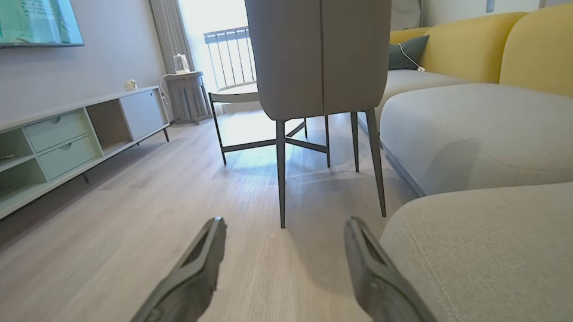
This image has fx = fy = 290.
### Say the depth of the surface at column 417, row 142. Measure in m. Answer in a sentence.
The distance between the camera and the surface at column 417, row 142 comes out to 1.110m.

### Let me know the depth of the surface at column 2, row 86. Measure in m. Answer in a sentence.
From the lens, the surface at column 2, row 86 is about 1.698m away.

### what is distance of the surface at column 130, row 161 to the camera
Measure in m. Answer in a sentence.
The distance from the camera to the surface at column 130, row 161 is 2.392m.

